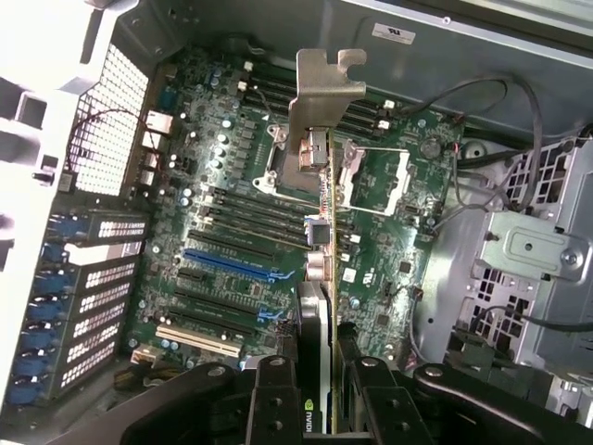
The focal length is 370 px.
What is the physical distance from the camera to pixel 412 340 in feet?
1.08

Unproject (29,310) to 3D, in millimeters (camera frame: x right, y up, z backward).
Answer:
(-182, -57, -246)

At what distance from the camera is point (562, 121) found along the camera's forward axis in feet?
1.07

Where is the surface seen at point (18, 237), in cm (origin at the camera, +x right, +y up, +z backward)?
(-17.2, -0.7, -22.4)

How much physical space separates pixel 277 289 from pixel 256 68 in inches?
8.85

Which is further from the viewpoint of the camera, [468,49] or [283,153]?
[283,153]

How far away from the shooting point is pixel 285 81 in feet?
1.21

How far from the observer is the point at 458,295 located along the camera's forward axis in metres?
0.39

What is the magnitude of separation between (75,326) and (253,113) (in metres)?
0.25

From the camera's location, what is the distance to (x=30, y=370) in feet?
0.84

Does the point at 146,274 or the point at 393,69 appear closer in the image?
the point at 393,69

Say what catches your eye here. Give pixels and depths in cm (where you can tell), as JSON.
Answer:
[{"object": "gpu", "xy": [321, 278]}, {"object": "green motherboard", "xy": [223, 158], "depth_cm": 37.1}]

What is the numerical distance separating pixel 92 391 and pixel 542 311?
1.249 ft

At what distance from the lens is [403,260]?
0.37 m

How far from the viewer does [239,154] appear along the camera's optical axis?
0.37 metres

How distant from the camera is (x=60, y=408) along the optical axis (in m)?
0.27

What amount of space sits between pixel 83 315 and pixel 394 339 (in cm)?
28.7

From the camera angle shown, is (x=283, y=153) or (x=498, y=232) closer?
(x=498, y=232)
